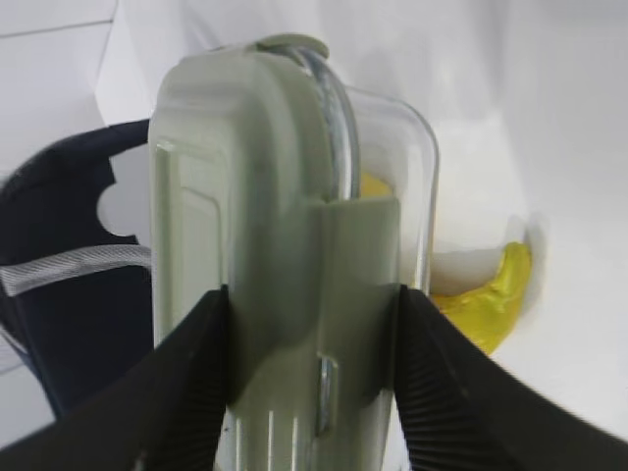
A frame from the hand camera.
### Which one is closer to the lens, the point at (32, 147) or the point at (578, 74), in this image?
the point at (578, 74)

### Let me know the depth of the point at (366, 233). In mm, please. Roughly is fine.
100 mm

### Who's farther from the camera here, the point at (528, 190) or the point at (139, 429)?
the point at (528, 190)

### distance camera the point at (293, 244)
In mm, please. Roughly is fine.
97 mm

### What's the distance from my viewpoint to the point at (139, 237)? In mm, please. Roughly is fine.
344 mm

